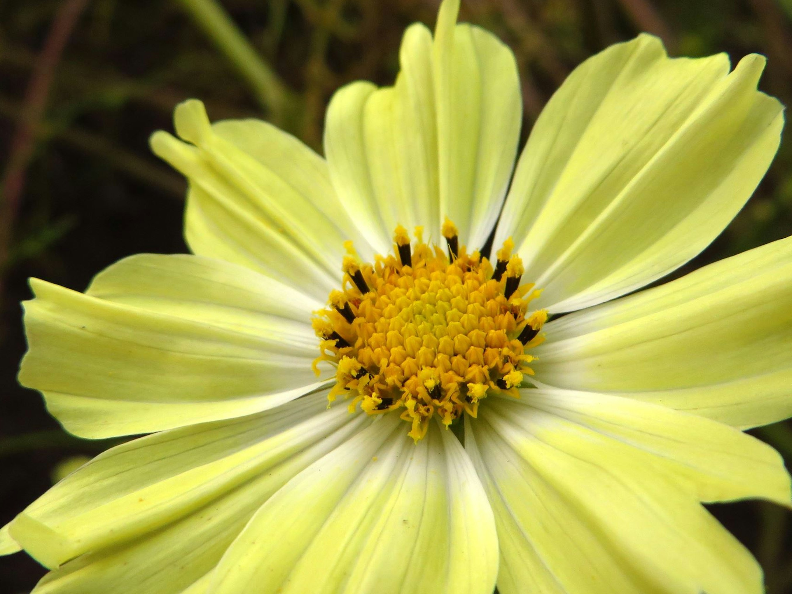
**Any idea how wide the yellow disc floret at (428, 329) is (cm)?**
~1.5 centimetres.

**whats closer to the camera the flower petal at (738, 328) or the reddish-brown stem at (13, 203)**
The flower petal.

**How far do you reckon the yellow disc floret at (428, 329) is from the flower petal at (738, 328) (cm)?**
~2.3 centimetres.

